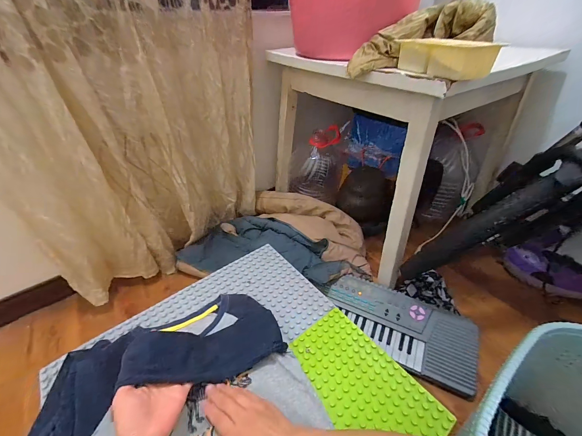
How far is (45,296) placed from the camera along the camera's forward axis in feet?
3.120

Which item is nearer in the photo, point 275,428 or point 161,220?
point 275,428

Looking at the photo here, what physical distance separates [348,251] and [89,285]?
0.867 m

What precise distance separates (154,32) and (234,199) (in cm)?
60.6

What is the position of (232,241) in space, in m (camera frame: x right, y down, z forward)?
(-0.235, 0.097, 1.055)

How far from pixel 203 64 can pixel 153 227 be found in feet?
1.822

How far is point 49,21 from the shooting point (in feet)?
1.739

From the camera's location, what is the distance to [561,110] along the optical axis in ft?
2.933

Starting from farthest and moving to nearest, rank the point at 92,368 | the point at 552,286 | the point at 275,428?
the point at 552,286, the point at 92,368, the point at 275,428

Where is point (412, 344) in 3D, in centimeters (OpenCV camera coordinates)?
(35.2, 36.7, 75.9)

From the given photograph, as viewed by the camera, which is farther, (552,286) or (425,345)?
(552,286)

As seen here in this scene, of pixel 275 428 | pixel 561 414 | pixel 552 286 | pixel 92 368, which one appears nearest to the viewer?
pixel 275 428

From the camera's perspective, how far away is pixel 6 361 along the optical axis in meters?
0.766

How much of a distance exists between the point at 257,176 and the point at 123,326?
0.852m

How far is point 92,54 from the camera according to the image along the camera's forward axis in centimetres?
61.5

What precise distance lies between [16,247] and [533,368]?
1792 mm

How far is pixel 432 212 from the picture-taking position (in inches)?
45.46

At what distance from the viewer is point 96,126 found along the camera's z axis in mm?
662

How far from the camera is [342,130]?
3.841ft

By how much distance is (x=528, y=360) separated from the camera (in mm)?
609

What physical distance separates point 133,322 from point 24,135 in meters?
0.483

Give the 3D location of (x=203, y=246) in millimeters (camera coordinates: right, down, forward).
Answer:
(-338, 111, 1011)

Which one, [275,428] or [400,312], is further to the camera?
[400,312]
